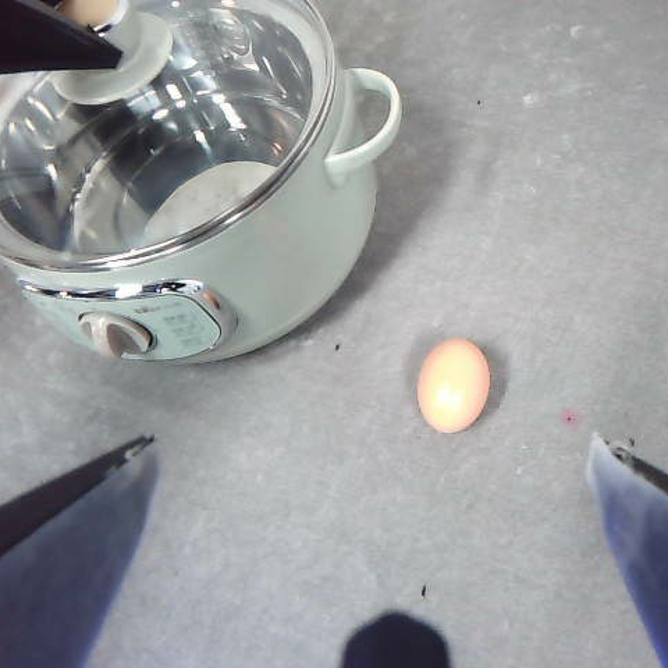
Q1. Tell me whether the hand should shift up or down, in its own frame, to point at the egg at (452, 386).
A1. Shift down.

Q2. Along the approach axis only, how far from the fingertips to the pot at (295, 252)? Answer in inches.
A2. Around 9.5 in forward.

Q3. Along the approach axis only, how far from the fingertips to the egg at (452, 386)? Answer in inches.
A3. Around 8.5 in forward.

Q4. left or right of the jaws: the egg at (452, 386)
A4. I'm going with right.

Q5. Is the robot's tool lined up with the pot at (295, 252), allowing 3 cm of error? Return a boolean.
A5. False

